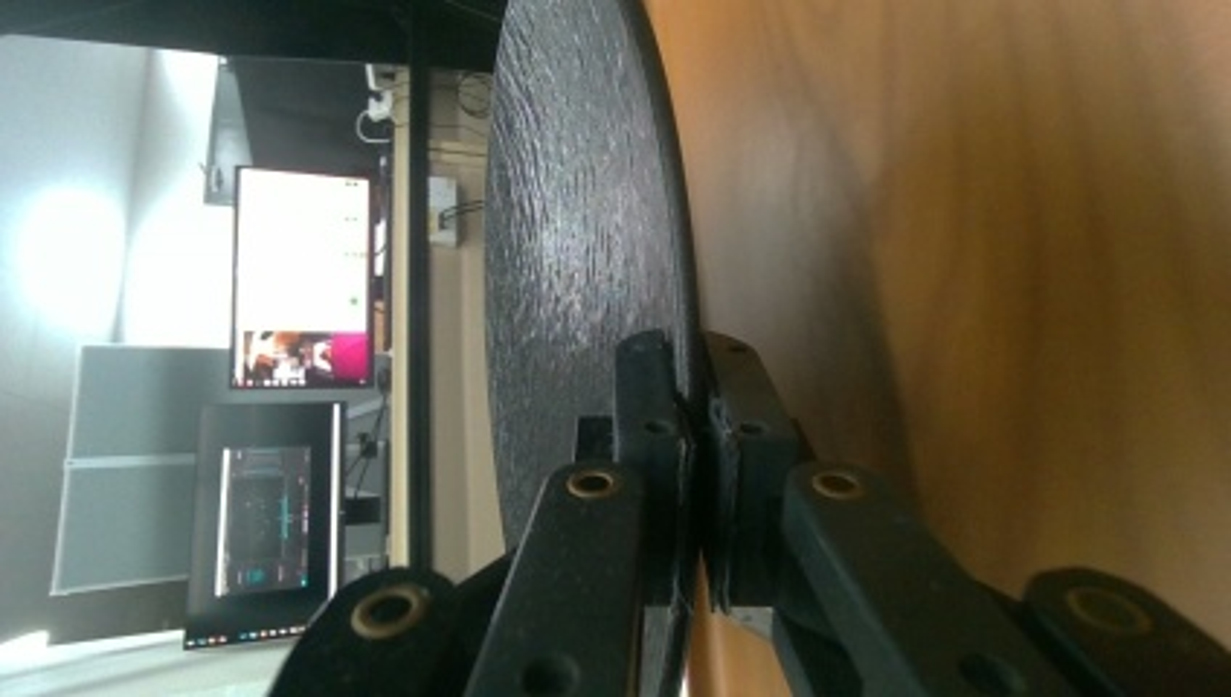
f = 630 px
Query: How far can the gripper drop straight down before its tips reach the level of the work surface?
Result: 7.0cm
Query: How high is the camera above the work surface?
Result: 11.7cm
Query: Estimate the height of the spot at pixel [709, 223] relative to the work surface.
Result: 0.0cm
